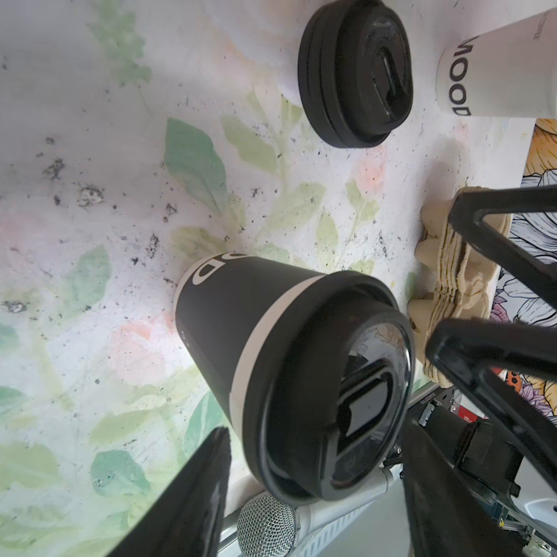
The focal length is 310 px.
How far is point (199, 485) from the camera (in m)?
0.071
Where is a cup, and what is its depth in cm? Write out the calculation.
Location: (296, 339)
Edge pixels: (221, 405), (399, 312)
Apparent size = √((399 - 221)² + (405 - 312)²) = 201 px
Physical size ≈ 7.5 cm
Depth = focal length × physical size / apparent size = 310 × 7.5 / 201 = 11.6 cm
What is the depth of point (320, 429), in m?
0.096
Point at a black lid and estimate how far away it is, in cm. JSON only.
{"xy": [355, 68], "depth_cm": 19.2}
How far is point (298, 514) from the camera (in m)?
0.260
